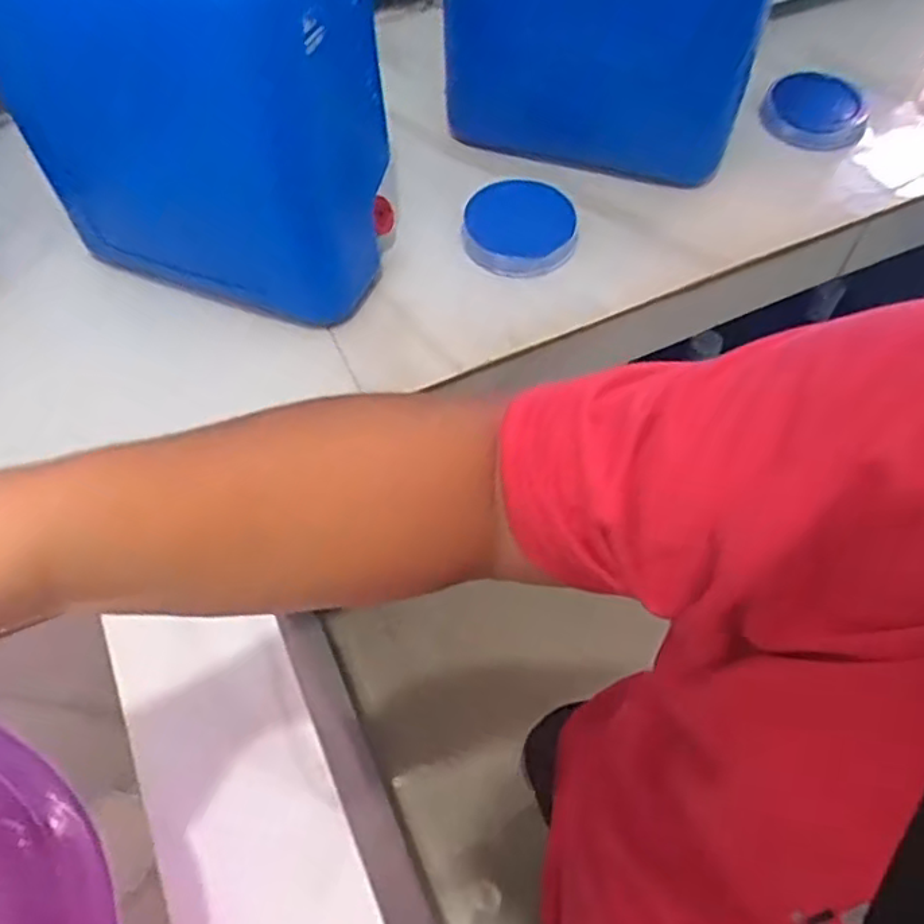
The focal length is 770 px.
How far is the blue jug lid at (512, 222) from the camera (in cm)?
82.7
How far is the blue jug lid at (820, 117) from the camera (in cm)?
92.7
